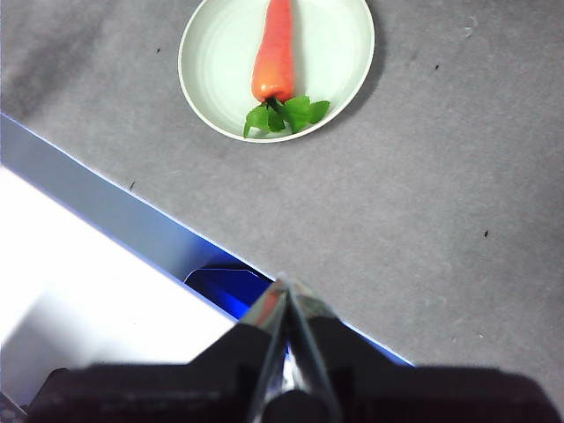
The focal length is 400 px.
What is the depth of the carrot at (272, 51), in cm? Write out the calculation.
Physical size: about 3.5 cm
Edge pixels: (257, 51), (293, 51)
Size in the image = 293 - 257 = 36 px
Depth = focal length * physical size / size in the image = 400 * 3.5 / 36 = 38.9 cm
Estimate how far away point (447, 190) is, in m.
0.360
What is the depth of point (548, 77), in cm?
36.3
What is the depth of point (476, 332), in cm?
33.3
